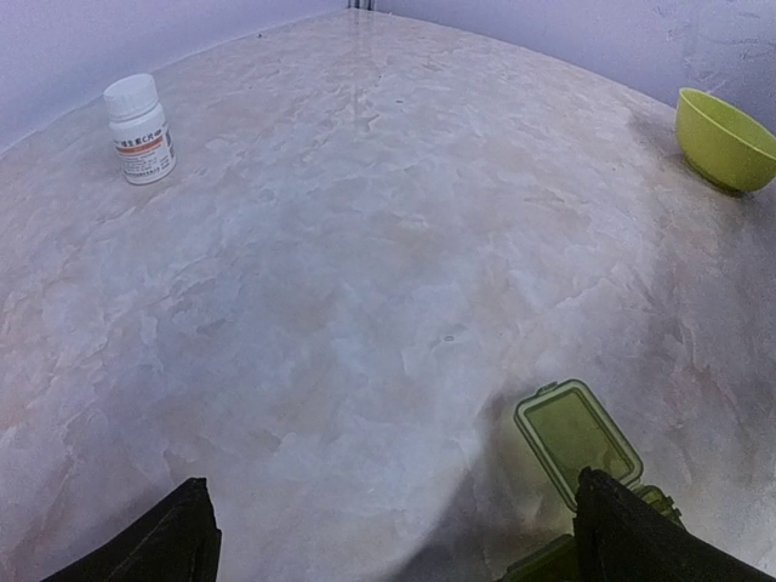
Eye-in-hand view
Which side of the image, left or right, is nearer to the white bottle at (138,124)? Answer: left
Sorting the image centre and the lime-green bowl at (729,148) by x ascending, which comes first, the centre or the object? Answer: the centre
